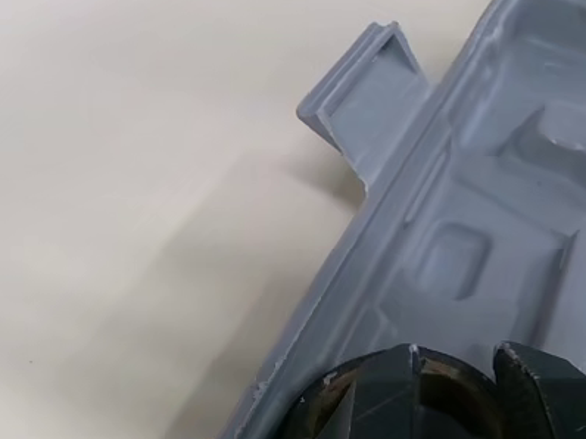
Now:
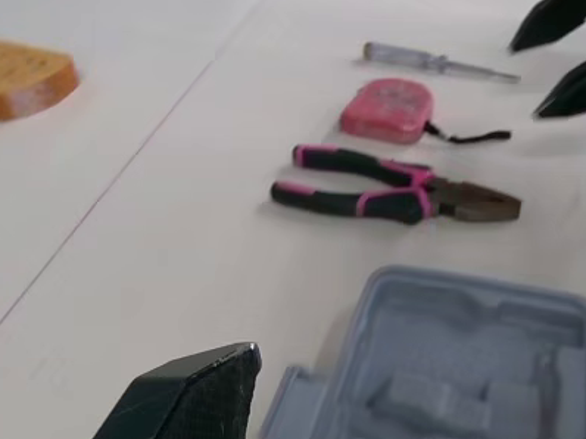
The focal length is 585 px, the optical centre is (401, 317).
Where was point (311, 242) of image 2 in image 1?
out of view
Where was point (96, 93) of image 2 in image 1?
out of view
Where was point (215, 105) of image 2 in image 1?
out of view
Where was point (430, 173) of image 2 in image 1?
out of view
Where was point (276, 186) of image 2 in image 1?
out of view
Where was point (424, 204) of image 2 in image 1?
out of view
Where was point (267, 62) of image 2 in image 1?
out of view
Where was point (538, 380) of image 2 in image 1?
out of view
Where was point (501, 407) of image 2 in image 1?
out of view
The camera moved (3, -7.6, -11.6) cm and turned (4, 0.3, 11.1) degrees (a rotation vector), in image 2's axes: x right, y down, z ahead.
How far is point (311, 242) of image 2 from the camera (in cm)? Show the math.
Match in image 1: out of view, so can't triangulate
Depth ≈ 34.7 cm
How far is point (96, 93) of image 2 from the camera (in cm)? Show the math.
Match in image 1: out of view, so can't triangulate
Depth ≈ 45.1 cm
